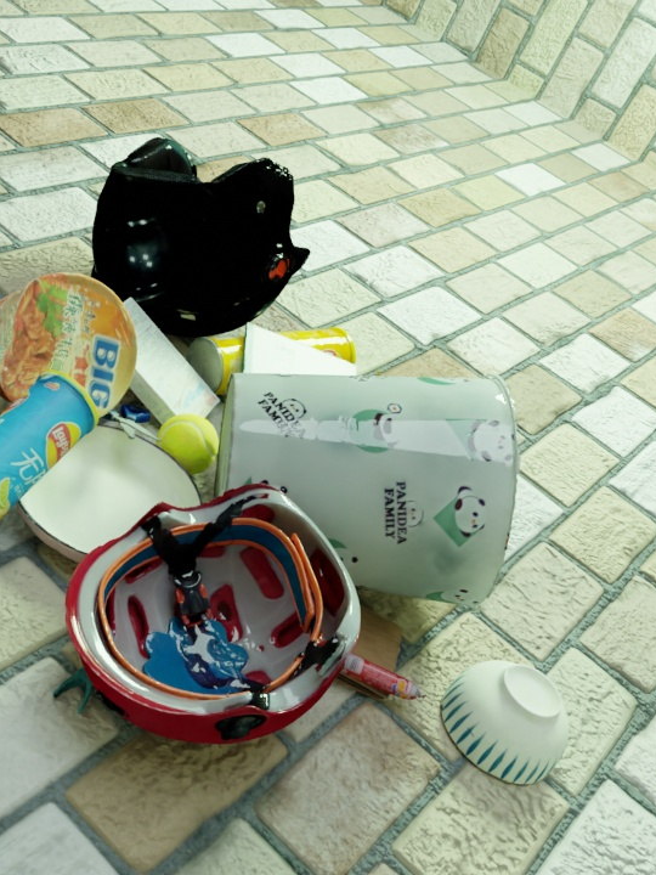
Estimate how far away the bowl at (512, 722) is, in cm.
102.4
